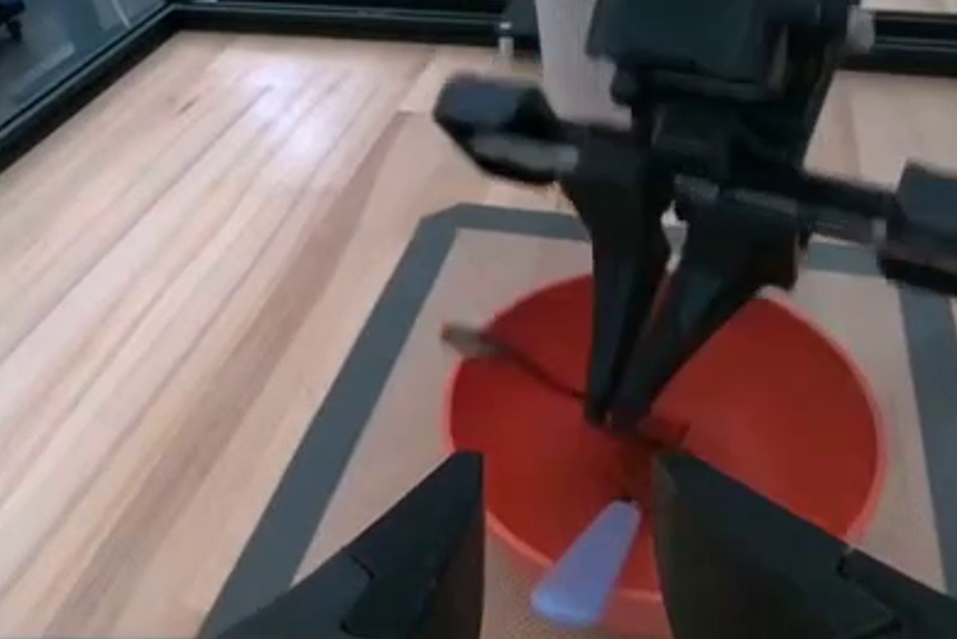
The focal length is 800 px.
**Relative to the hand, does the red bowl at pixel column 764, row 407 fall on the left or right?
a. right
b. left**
a.

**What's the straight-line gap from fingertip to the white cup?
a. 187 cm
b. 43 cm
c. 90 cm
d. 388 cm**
b.

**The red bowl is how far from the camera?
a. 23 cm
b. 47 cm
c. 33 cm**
c.

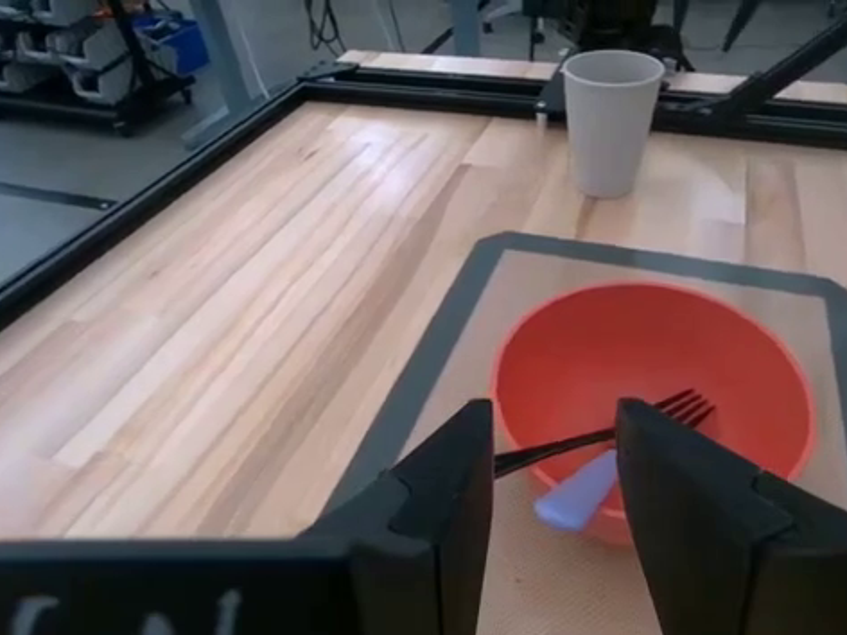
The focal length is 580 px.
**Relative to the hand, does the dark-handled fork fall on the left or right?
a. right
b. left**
a.

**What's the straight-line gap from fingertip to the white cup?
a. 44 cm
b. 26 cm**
a.

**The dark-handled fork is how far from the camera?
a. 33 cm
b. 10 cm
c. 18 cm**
a.

